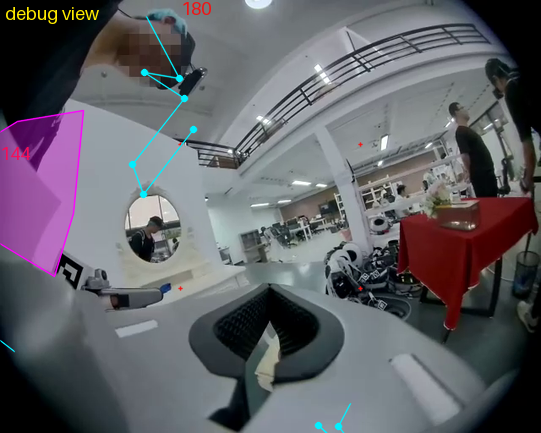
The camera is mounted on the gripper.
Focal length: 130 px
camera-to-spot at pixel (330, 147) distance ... 1.82 m
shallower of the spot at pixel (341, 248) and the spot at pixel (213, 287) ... the spot at pixel (213, 287)
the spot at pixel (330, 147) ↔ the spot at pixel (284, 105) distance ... 1.65 m
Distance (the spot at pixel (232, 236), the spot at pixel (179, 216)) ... 3.15 m
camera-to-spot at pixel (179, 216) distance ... 0.94 m
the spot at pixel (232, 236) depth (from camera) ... 3.99 m
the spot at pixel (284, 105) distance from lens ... 2.33 m
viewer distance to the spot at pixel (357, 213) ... 1.73 m
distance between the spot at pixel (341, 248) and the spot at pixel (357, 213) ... 0.61 m
